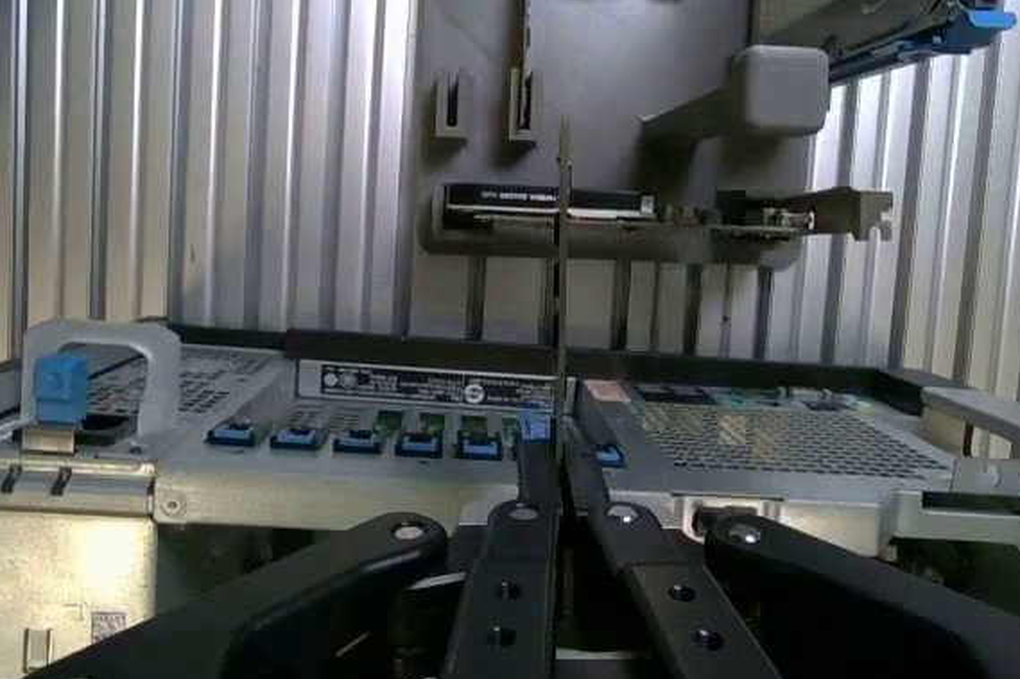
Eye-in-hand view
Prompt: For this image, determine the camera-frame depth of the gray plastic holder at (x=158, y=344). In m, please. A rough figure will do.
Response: 0.24 metres

